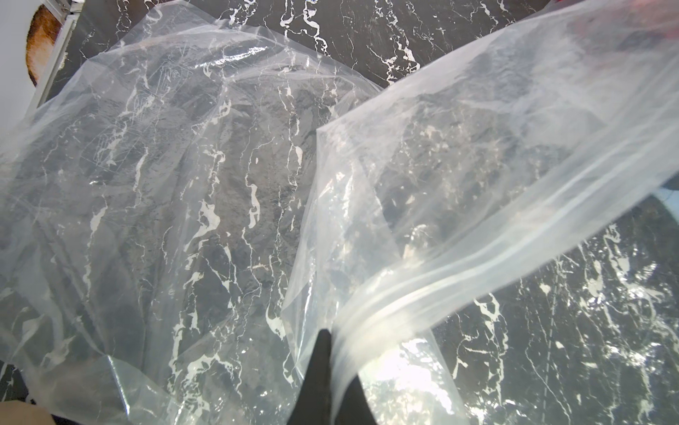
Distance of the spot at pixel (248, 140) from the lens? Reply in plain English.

It's about 310 mm away.

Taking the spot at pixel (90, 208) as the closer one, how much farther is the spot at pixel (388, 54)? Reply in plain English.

It's 94 mm deeper.

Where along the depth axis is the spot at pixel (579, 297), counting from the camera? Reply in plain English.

254 mm.

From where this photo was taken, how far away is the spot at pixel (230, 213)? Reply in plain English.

Its depth is about 275 mm.

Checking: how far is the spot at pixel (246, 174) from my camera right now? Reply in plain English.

That's 293 mm.

